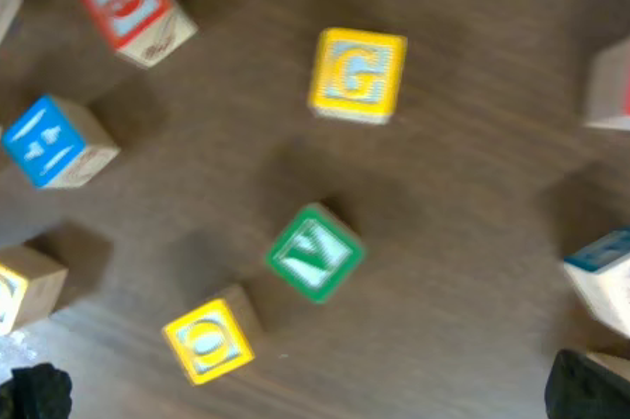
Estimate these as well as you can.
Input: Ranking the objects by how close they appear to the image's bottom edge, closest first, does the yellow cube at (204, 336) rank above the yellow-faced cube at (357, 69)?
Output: Yes.
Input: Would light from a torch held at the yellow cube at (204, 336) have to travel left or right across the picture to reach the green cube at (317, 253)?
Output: Right.
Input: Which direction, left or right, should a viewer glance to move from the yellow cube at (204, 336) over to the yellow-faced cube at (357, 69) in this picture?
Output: Right.
